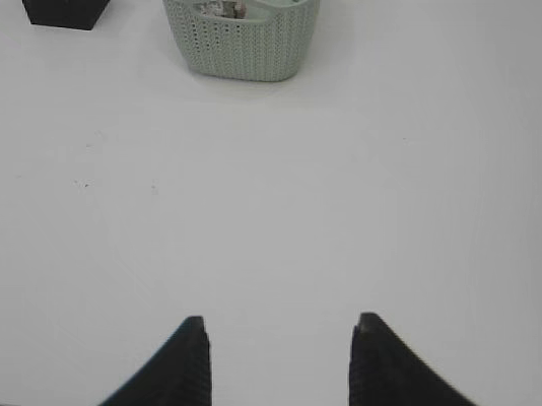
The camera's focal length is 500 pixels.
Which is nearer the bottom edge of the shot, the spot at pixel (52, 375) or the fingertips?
the spot at pixel (52, 375)
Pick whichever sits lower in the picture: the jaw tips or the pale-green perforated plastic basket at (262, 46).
the jaw tips
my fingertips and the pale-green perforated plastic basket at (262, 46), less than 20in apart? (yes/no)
yes
